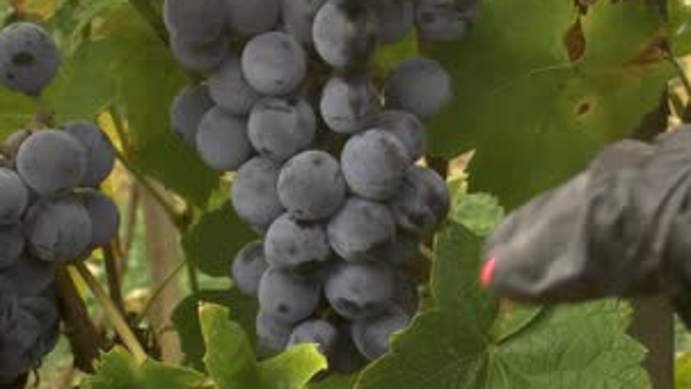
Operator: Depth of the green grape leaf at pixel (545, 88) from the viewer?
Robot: 88.1 cm or so.
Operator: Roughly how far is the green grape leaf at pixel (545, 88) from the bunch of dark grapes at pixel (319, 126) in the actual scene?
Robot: They're about 11.5 cm apart.
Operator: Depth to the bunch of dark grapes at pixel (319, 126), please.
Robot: It's 79.5 cm away.
